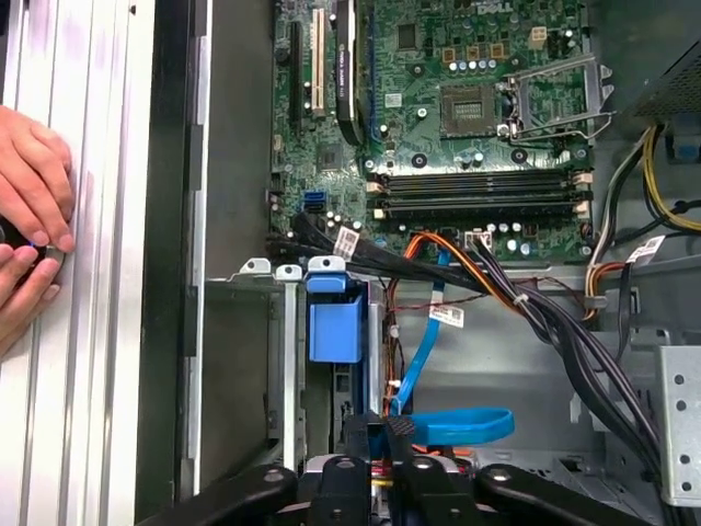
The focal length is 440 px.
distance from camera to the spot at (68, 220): 0.409 meters
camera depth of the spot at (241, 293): 0.299 meters
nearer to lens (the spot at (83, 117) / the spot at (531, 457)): the spot at (531, 457)
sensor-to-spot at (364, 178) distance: 0.348 meters
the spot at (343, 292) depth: 0.197 meters
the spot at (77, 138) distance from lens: 0.417 meters
